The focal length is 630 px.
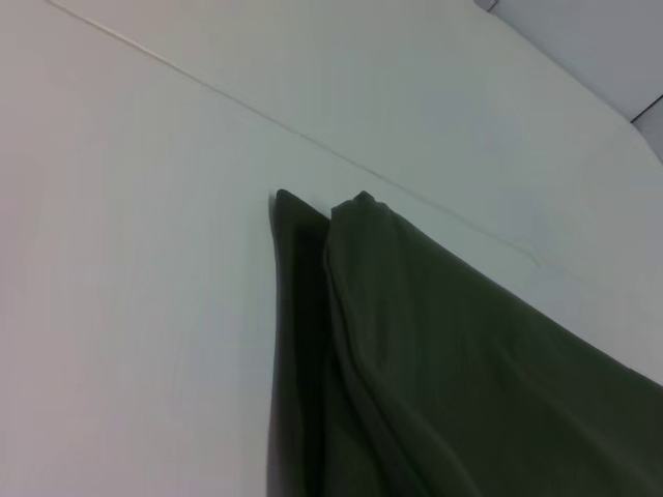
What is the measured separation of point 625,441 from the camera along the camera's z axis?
361 millimetres

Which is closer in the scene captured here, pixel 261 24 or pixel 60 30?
pixel 60 30

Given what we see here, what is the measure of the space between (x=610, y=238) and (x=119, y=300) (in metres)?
0.518

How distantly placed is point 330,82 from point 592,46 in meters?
0.709

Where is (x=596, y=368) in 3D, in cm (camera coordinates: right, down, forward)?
(16.9, 7.2, 39.7)

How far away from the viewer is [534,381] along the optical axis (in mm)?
338

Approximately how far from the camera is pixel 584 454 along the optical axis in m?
0.322

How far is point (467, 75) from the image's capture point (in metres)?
0.652

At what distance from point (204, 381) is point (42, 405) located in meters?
0.052

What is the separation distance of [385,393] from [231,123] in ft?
0.515

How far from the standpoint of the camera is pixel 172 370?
0.206 meters

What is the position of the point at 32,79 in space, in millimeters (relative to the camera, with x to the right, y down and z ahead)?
(-115, -68, 250)

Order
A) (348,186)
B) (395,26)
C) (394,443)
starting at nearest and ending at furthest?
(394,443), (348,186), (395,26)

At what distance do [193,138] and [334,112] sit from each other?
13.4cm

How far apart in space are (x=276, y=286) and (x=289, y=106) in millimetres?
146

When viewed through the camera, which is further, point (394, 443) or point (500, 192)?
point (500, 192)

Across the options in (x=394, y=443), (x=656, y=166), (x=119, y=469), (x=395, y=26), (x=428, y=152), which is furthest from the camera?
(x=656, y=166)

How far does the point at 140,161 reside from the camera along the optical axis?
259 mm

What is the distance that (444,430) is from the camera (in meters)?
0.269

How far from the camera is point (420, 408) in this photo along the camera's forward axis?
10.48 inches

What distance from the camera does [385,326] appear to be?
28.5 centimetres

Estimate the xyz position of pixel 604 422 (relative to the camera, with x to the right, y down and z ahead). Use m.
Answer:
(0.158, 0.097, 0.359)
